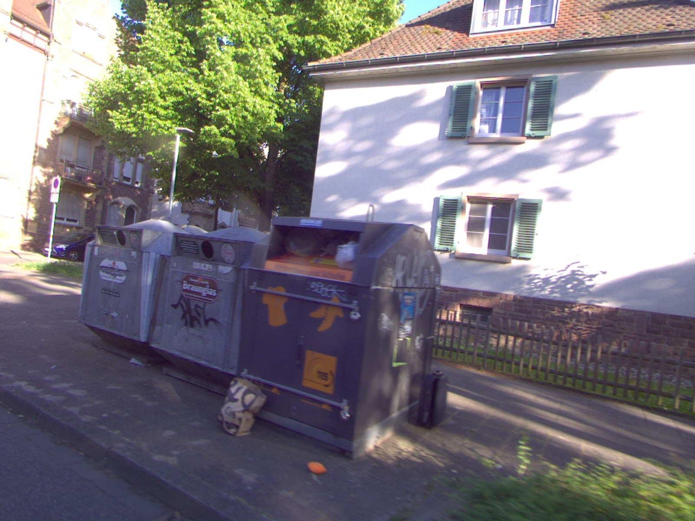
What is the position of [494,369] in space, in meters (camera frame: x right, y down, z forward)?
(2.46, 1.76, 7.10)

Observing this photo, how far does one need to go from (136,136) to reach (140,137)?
31 centimetres

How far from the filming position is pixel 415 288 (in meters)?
3.80

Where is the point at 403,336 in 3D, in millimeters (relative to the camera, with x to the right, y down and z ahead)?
(482, 634, 3683)

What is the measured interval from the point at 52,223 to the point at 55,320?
2408cm

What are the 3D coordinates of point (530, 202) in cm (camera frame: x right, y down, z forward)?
(428, -130, 1005)

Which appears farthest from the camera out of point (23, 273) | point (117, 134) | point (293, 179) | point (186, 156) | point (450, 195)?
point (293, 179)

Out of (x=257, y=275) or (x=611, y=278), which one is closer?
(x=257, y=275)

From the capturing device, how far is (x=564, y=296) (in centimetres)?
975

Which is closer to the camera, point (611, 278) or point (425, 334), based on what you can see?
point (425, 334)

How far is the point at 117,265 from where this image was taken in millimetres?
5028

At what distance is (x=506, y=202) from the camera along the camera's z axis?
10528 mm

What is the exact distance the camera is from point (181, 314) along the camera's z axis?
433 cm

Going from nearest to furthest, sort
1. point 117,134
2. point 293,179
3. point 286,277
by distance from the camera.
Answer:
1. point 286,277
2. point 117,134
3. point 293,179

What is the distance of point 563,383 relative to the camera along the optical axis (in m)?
6.88

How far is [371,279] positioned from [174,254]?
7.99 feet

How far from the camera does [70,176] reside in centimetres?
2742

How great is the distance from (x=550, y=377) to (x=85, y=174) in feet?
99.7

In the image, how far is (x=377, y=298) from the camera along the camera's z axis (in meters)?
3.17

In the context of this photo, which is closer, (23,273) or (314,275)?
(314,275)

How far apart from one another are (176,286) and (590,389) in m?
6.21

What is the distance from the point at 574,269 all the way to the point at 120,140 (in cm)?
1709

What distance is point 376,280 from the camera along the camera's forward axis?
3.13 meters
